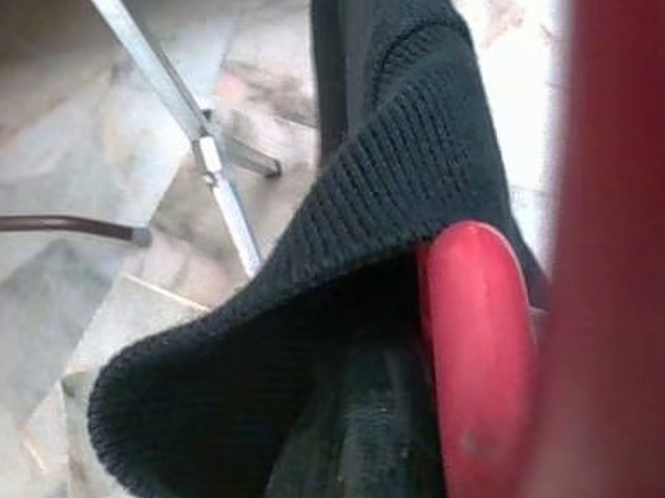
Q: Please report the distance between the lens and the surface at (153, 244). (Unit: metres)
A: Its depth is about 1.030 m.
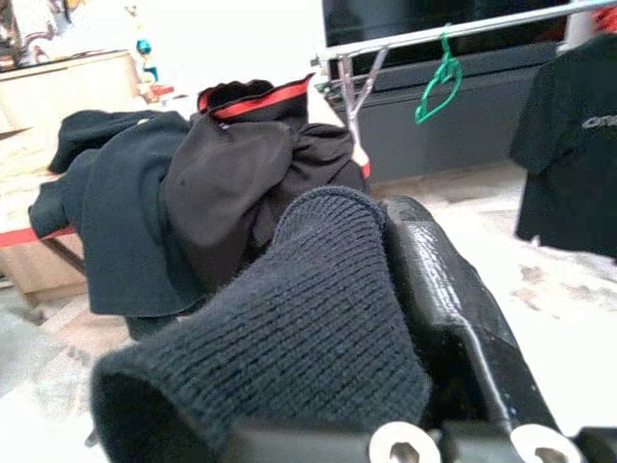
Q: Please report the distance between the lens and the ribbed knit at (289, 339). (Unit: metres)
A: Its depth is about 0.064 m.
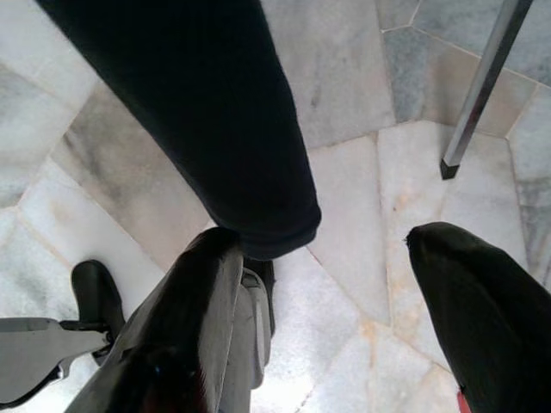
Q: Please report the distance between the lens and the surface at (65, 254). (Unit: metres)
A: Its depth is about 0.632 m.
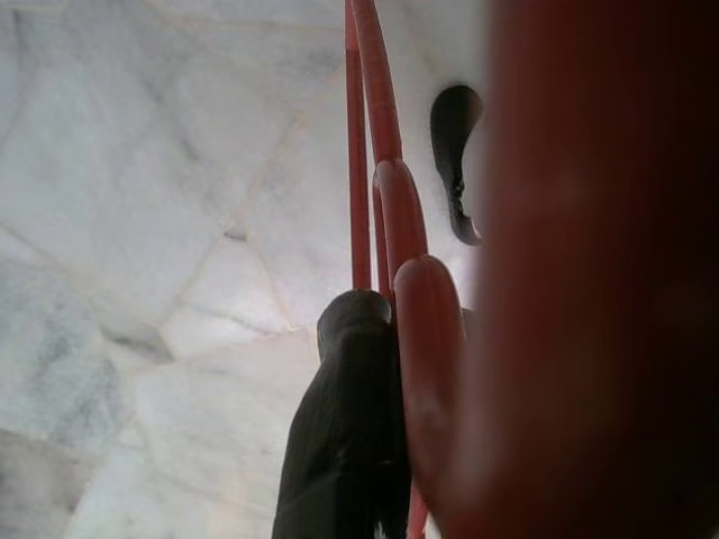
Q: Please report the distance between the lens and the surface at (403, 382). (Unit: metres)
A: Its depth is about 0.082 m.
